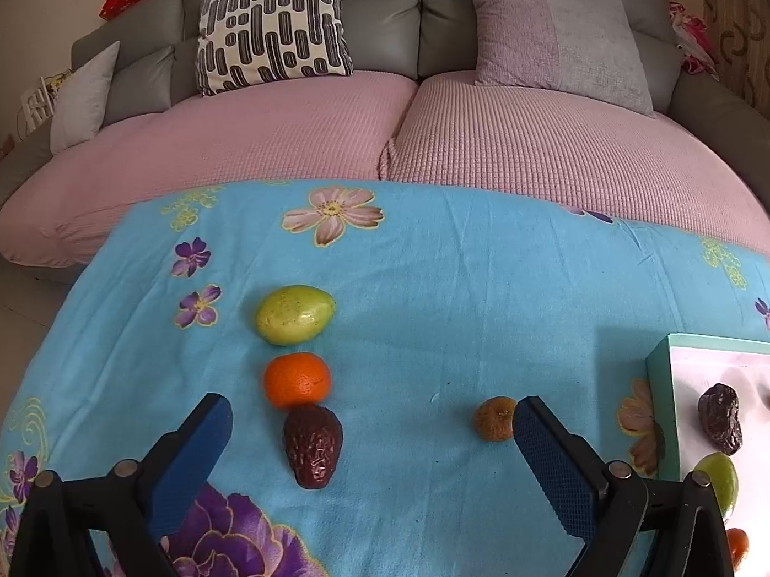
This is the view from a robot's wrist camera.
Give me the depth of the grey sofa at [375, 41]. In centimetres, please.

About 65.3 cm from the camera.

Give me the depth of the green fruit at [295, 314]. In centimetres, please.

About 20.5 cm from the camera.

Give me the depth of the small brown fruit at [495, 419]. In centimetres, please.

About 15.9 cm from the camera.

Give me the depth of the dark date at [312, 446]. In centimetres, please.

About 15.3 cm from the camera.

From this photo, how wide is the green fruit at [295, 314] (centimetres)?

Roughly 5.1 cm.

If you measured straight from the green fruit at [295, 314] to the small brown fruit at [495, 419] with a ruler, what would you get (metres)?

Somewhere around 0.131 m.

